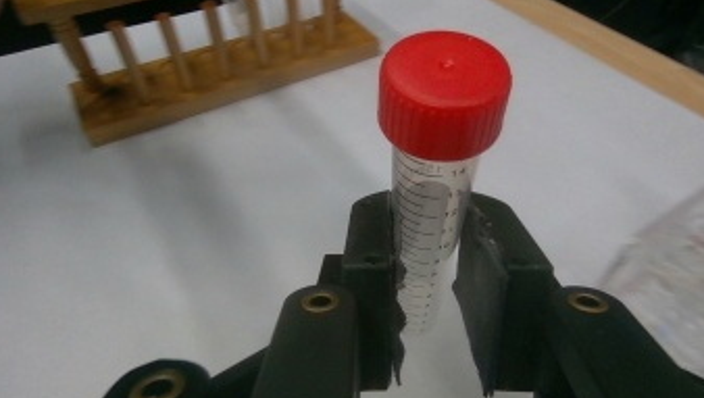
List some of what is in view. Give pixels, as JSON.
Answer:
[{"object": "red-capped tube", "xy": [434, 182]}]

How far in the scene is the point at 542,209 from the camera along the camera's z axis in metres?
0.276

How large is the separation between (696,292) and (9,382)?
29.6 centimetres

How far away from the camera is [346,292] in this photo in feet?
0.233

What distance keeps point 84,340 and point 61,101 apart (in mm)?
224

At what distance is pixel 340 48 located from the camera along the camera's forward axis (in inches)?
15.21

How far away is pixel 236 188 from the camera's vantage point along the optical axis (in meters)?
0.298

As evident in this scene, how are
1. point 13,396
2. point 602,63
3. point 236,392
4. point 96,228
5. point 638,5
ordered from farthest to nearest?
point 638,5, point 602,63, point 96,228, point 13,396, point 236,392

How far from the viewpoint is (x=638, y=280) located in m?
0.175

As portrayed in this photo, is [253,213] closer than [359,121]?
Yes

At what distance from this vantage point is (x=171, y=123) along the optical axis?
346 millimetres

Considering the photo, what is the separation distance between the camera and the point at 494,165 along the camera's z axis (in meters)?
0.305

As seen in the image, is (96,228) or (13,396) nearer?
(13,396)

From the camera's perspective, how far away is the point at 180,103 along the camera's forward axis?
1.117 ft

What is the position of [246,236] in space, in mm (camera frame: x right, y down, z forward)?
(-61, 22, 271)

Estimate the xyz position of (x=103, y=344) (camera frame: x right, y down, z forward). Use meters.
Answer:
(-0.122, 0.072, 0.229)

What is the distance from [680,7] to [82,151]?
1.690 meters

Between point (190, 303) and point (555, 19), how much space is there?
1.537ft
